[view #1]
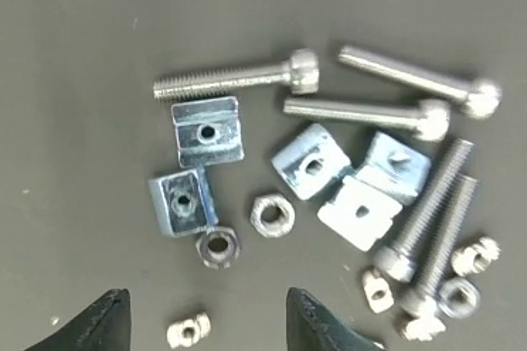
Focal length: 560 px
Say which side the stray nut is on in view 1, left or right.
left

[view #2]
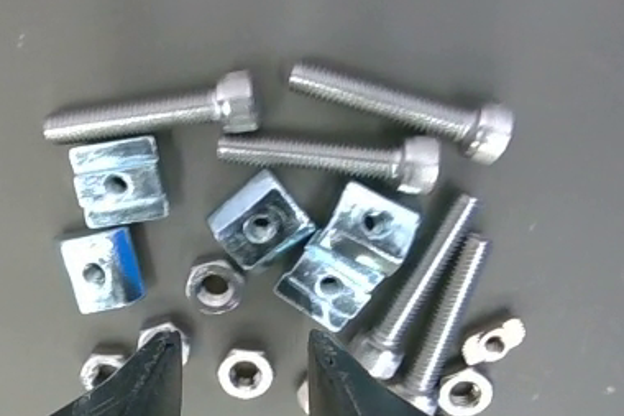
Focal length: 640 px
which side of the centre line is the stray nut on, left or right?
right

